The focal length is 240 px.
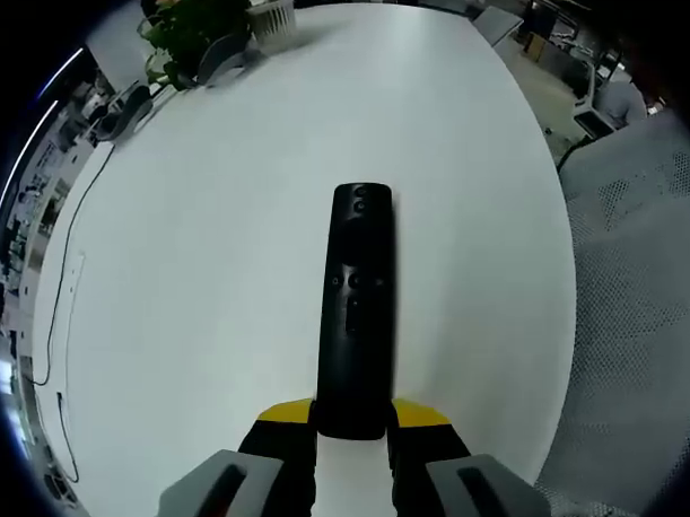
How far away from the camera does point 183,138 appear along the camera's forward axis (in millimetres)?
231

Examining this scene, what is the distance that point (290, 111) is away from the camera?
0.701ft

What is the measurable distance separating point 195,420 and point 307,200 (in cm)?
17.9

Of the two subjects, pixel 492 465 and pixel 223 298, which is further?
pixel 223 298

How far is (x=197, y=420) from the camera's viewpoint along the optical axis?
11.5cm

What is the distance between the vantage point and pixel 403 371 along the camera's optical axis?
11.9 cm

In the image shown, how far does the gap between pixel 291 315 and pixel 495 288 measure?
129 mm

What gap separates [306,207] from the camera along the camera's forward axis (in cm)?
16.4

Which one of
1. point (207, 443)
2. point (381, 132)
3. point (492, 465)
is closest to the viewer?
point (492, 465)

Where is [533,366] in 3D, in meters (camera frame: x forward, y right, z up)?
(0.109, 0.125, -0.068)

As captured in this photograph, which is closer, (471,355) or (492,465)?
(492,465)

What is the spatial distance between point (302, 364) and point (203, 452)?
4.34 inches

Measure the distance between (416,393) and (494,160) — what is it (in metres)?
0.197

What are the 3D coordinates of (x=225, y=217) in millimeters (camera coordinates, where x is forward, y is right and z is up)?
(169, -94, 34)

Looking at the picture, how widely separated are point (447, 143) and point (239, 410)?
0.844 ft

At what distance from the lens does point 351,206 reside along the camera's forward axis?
13.6cm

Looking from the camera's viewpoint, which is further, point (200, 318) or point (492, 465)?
point (200, 318)

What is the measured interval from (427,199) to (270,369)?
152 millimetres

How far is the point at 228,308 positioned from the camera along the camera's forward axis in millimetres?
142

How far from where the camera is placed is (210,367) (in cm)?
12.9

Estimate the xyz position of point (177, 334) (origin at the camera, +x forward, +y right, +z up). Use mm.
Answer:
(139, -125, -52)

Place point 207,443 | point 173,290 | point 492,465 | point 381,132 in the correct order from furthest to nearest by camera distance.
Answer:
point 381,132
point 173,290
point 207,443
point 492,465

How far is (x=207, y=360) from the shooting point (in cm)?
13.0
